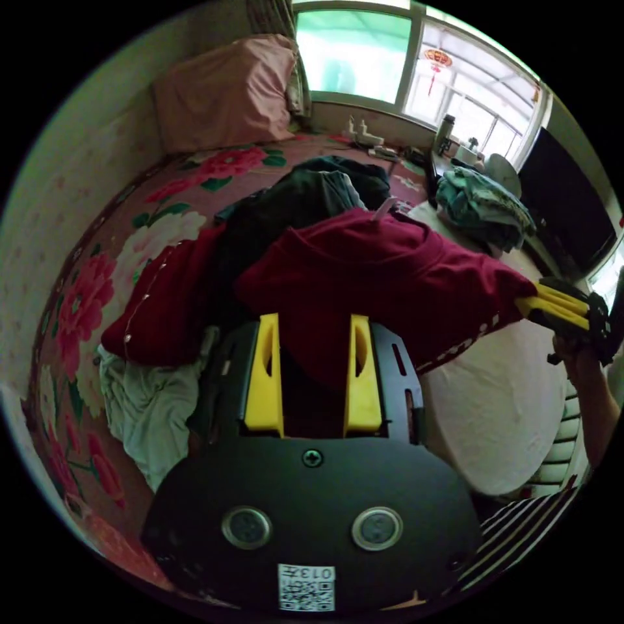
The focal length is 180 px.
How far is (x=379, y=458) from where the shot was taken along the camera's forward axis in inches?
1.76

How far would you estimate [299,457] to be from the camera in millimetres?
46

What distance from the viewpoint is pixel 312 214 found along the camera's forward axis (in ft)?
1.229

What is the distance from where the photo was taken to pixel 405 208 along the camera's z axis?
616mm

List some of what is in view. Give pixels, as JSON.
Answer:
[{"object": "floral bed", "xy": [97, 286]}, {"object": "pale garment", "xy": [149, 402]}, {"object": "white round table", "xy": [494, 402]}, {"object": "pink pillow", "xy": [227, 90]}, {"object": "red long sleeve", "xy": [390, 273]}]

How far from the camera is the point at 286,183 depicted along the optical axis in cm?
40.2

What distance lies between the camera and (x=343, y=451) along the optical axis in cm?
4.8

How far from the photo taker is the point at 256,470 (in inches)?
1.65

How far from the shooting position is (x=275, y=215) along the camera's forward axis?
14.84 inches
